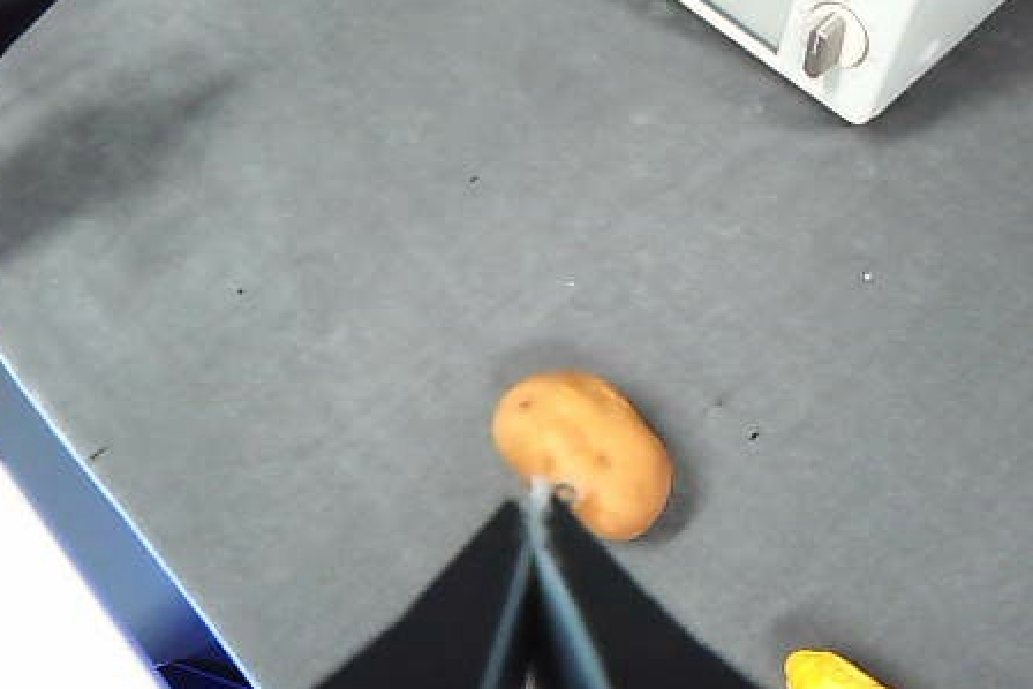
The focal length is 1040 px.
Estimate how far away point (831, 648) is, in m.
0.475
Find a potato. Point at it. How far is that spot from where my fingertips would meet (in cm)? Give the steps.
Where the fingertips would meet: at (536, 524), depth ~ 13.4 cm
Potato: at (586, 452), depth ~ 46.4 cm
Forward = object depth - fingertip depth = 46.4 - 13.4 = 33.0 cm
Right of the fingertips ~ 2.2 cm
Down from the fingertips ~ 3.2 cm
Straight-line distance = sqrt(forward**2 + right**2 + down**2) = sqrt(33.0**2 + 2.2**2 + 3.2**2) = 33.2 cm
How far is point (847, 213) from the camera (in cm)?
58.1
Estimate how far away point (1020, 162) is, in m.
0.595
